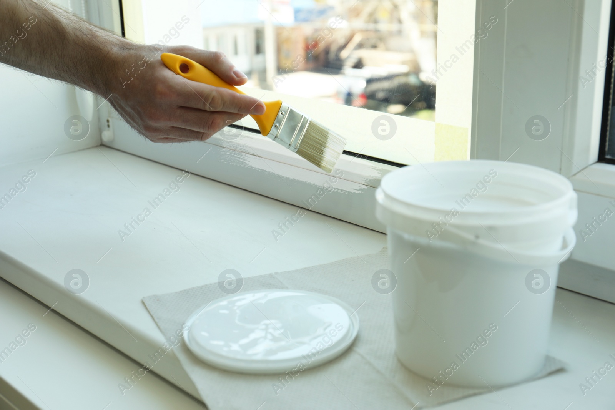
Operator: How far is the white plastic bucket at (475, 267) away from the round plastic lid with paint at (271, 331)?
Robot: Taking depth into account, the white plastic bucket at (475, 267) and the round plastic lid with paint at (271, 331) are 22.3cm apart.
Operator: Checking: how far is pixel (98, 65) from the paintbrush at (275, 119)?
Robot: The Euclidean distance from pixel (98, 65) to the paintbrush at (275, 119) measures 23.9cm.
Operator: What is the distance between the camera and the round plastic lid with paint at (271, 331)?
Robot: Looking through the camera, the round plastic lid with paint at (271, 331) is about 81.0cm away.
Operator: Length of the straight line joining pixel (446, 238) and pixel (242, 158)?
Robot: Straight-line distance, pixel (446, 238) to pixel (242, 158): 59.8cm.
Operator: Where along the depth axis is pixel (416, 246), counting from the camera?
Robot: Pixel (416, 246) is at a depth of 70.9cm.
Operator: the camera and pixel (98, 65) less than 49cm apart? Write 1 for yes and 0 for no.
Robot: 0
